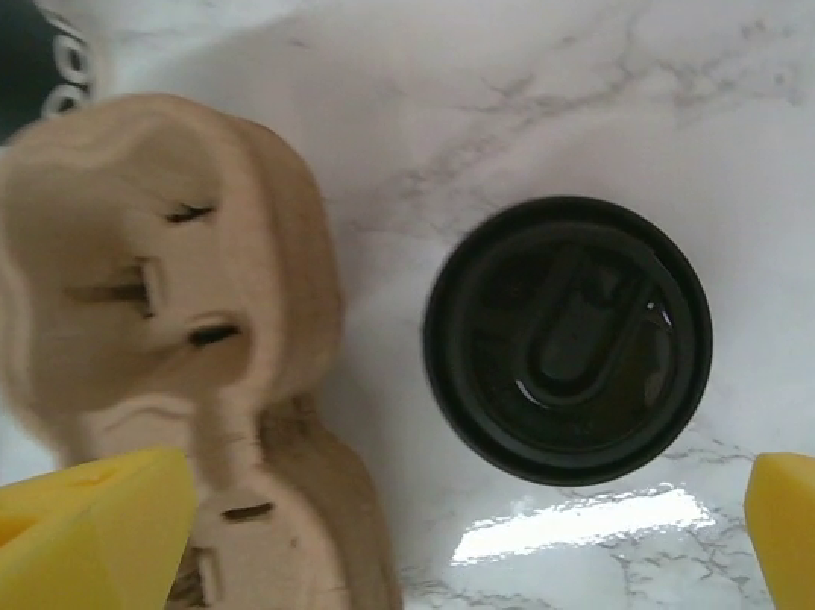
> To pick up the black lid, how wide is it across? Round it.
around 9 cm
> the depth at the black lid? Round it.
around 19 cm
